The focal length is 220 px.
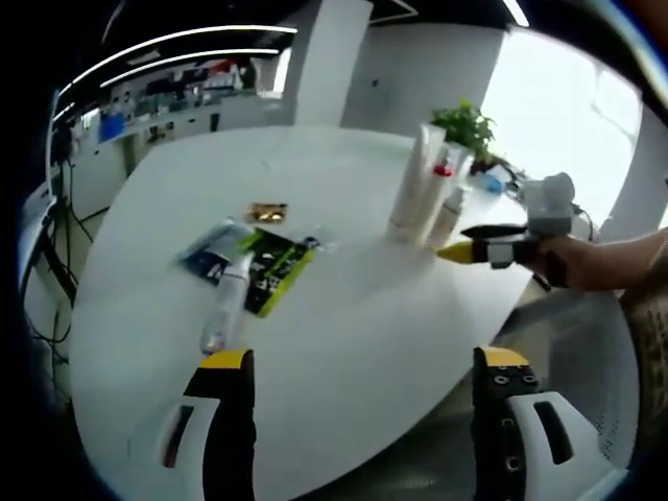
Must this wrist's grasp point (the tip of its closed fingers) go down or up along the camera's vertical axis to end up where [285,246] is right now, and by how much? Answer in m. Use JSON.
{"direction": "up", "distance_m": 0.064}

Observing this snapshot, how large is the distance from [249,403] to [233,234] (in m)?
0.262

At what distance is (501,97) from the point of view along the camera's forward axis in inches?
58.55

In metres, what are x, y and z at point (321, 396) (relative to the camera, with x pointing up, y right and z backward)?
(-0.118, -0.028, -0.160)

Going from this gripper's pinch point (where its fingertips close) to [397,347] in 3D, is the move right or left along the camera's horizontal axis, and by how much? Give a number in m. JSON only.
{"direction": "right", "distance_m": 0.045}

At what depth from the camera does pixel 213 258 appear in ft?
0.782

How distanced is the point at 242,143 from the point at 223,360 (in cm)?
77.7

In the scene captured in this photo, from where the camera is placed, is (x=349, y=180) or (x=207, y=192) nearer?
(x=207, y=192)

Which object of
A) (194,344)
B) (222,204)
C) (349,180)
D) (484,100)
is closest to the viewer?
(194,344)

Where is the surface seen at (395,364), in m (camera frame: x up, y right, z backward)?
(-0.105, 0.039, -0.195)

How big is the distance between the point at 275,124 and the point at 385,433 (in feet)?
4.297

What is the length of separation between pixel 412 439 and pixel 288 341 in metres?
0.147

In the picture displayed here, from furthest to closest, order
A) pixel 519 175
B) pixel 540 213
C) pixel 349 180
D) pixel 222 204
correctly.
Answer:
pixel 519 175 > pixel 349 180 > pixel 222 204 > pixel 540 213

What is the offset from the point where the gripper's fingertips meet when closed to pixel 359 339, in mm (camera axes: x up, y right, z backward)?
(-32, 7, -86)

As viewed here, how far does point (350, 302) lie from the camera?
0.800ft

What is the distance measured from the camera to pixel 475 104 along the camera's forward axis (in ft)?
5.803

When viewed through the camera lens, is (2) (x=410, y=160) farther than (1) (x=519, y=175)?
No

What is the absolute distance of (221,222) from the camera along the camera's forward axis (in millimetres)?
295

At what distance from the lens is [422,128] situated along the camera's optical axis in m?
0.231

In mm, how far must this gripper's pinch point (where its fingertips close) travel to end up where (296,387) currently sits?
85

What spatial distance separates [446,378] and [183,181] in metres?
0.603

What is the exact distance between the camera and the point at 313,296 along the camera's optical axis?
23.8 centimetres

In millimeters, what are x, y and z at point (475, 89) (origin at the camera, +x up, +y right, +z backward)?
(1877, 1346, -1668)

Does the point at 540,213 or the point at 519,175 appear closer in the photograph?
the point at 540,213

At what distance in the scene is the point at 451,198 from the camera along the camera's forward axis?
0.969 feet

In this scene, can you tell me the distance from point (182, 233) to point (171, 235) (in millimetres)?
19

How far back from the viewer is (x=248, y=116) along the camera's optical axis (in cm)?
90.8
